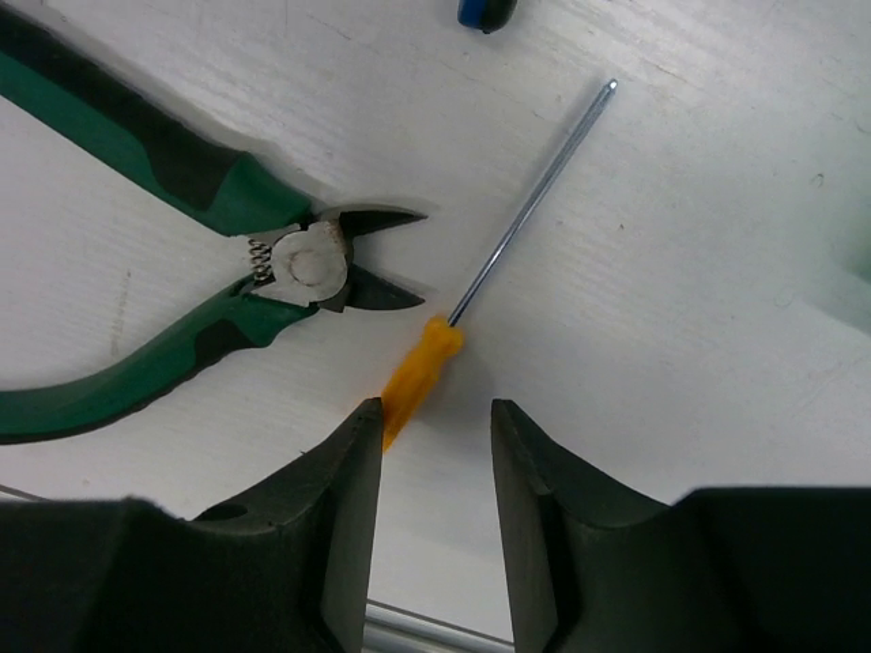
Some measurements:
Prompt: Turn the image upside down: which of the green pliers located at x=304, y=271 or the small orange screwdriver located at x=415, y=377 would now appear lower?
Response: The green pliers

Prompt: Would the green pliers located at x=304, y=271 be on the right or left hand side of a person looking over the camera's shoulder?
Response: Left

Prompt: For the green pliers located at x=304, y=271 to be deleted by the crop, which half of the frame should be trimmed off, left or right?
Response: Left

